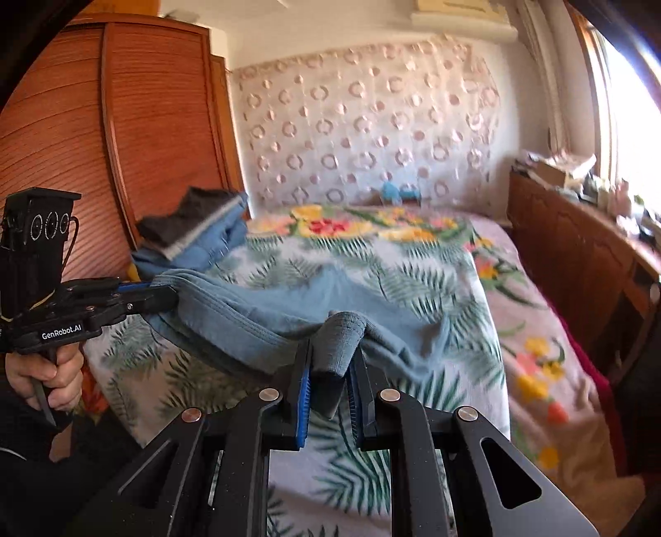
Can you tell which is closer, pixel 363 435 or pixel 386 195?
pixel 363 435

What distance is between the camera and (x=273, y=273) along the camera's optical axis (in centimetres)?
44.7

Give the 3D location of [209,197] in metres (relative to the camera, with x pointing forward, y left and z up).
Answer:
(0.507, 0.257, 0.195)

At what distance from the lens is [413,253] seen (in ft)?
1.402

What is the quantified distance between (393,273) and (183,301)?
0.296 m

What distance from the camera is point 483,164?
5.742 ft

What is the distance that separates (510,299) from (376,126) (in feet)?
5.942

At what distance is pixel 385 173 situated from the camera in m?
2.059

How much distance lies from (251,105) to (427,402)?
8.604 feet

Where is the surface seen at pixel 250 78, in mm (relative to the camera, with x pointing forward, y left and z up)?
(1766, 711, 1935)

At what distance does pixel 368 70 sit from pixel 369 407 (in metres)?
2.373

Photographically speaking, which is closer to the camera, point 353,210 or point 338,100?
point 353,210

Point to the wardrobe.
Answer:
(124, 145)

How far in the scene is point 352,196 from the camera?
2.237m

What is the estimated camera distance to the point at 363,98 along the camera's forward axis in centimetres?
172.8

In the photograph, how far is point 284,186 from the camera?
234.3cm

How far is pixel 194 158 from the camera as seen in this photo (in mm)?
1080
